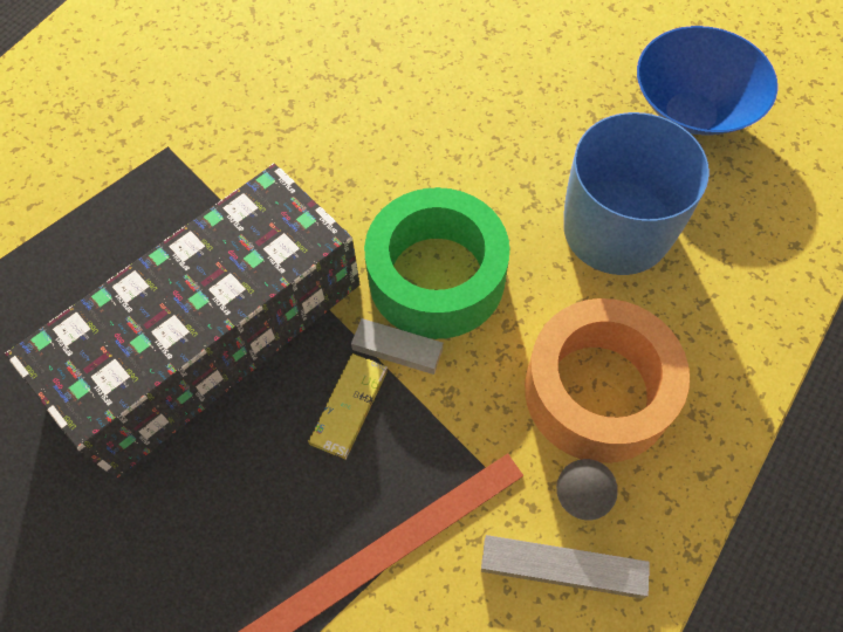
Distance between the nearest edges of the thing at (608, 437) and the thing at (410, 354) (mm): 69
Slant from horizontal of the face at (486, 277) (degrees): 0
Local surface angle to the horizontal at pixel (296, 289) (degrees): 90
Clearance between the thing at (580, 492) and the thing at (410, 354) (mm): 124
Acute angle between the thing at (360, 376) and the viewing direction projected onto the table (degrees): 24
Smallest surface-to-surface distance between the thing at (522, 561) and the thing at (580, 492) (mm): 21
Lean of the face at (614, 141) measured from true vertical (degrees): 1
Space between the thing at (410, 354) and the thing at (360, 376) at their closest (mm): 6
